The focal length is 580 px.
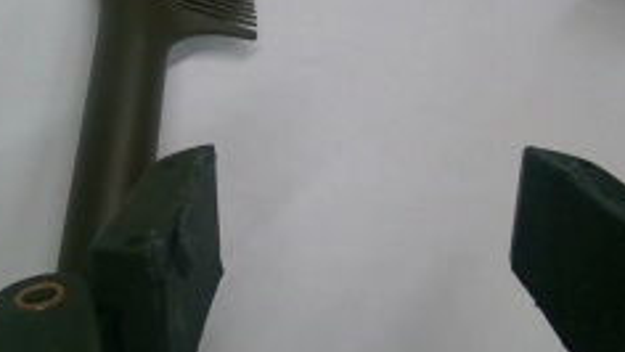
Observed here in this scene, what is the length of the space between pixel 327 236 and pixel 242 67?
0.191ft

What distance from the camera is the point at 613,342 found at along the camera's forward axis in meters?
0.08

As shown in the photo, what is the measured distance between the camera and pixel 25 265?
0.432 feet

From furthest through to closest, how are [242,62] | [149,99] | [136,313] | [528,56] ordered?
[528,56] → [242,62] → [149,99] → [136,313]

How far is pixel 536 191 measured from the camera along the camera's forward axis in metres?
0.10

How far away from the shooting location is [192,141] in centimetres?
16.1

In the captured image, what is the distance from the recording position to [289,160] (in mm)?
171

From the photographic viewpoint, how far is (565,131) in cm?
22.5

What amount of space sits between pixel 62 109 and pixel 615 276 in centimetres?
13.2

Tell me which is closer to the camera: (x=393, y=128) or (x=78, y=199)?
(x=78, y=199)

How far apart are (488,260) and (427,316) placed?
0.03m

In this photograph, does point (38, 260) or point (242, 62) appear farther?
point (242, 62)

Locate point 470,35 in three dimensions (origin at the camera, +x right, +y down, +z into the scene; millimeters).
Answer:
(62, -55, 225)

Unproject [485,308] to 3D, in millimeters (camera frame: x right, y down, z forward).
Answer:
(54, 41, 178)

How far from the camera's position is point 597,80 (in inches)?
9.70

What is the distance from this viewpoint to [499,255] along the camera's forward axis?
0.617 feet

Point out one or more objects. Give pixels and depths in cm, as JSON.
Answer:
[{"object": "comb", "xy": [131, 64], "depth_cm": 14.9}]
